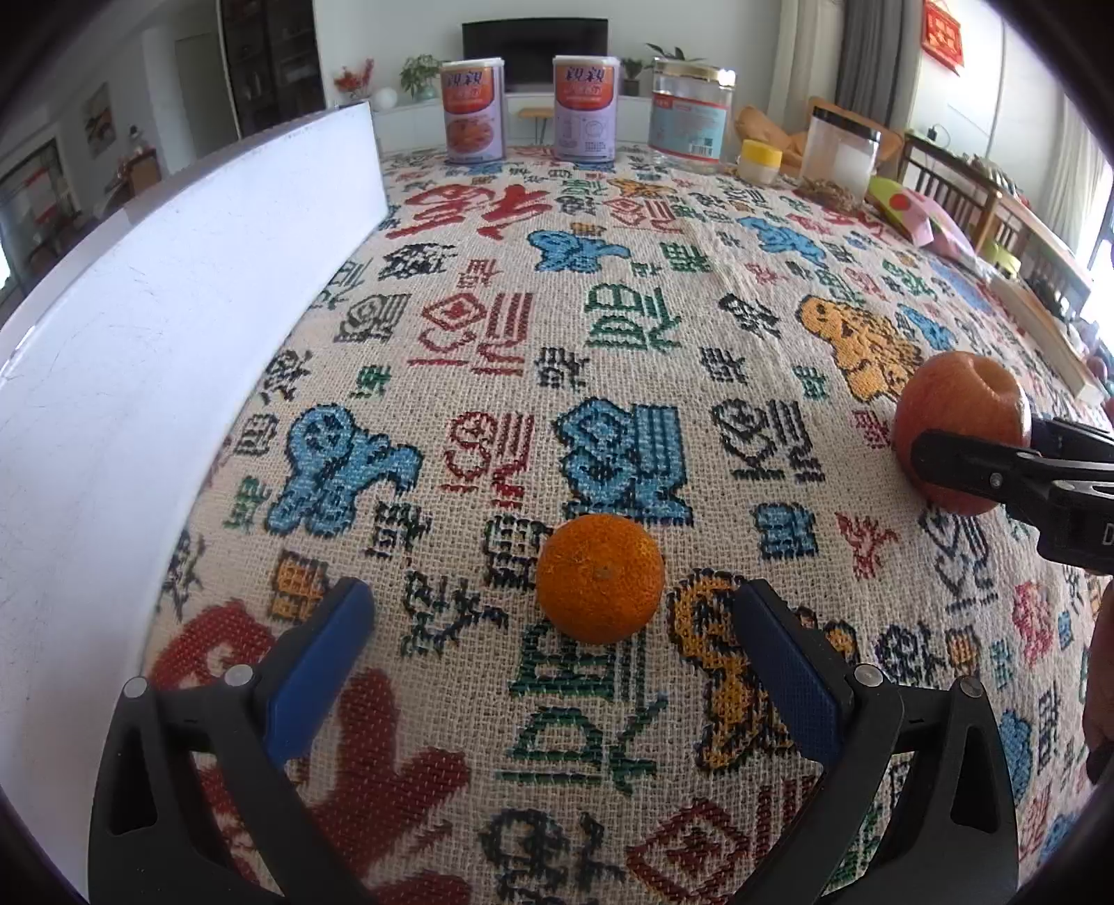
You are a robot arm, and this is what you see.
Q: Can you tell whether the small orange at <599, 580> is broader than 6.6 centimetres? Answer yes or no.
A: No.
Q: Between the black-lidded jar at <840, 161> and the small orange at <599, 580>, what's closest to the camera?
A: The small orange.
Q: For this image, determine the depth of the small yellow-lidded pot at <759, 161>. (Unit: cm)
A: 33.2 centimetres.
